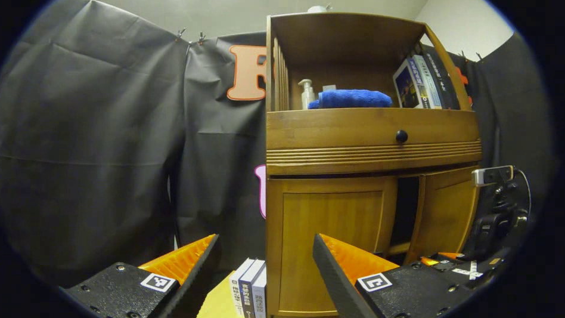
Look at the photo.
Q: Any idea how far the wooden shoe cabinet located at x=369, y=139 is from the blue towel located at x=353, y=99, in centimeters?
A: 11.7 centimeters
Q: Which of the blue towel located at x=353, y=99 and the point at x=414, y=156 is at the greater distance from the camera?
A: the blue towel located at x=353, y=99
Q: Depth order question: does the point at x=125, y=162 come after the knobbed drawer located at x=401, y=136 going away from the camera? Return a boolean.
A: true
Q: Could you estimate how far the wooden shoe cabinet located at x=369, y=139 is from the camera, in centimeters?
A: 35.1 centimeters
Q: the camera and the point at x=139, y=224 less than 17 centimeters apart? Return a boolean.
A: false
